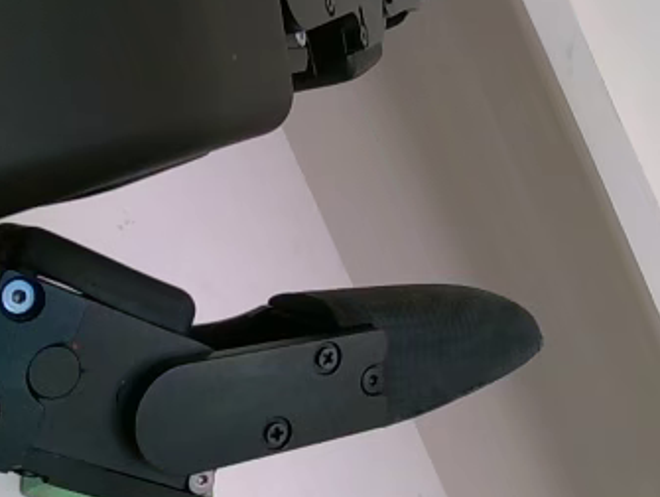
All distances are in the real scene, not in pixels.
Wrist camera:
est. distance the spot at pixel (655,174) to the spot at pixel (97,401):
58.6 cm
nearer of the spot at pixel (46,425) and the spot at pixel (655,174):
The spot at pixel (46,425)
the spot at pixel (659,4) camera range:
59.2 cm
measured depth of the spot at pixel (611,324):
61.3 cm
